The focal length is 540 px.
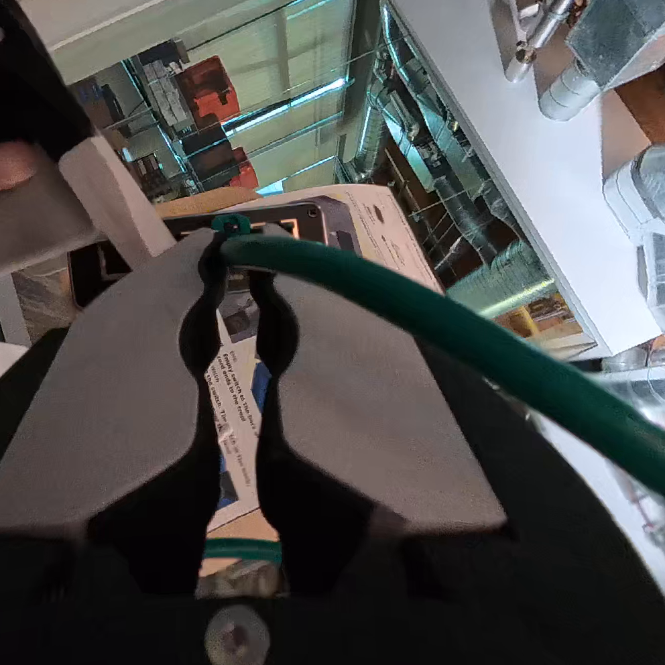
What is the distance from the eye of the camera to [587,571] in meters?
0.069

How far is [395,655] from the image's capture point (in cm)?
5.5

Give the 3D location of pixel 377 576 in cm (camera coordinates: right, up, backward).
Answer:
(0.4, -2.5, -6.4)

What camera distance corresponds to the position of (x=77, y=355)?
8.4 cm

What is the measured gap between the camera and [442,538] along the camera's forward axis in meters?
0.070

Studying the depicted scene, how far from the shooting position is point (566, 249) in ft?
9.619

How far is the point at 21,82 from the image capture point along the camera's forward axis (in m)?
0.128

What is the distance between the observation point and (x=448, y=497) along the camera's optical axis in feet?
0.242

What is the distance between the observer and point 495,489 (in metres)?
0.076

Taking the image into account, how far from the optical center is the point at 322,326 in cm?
9.7
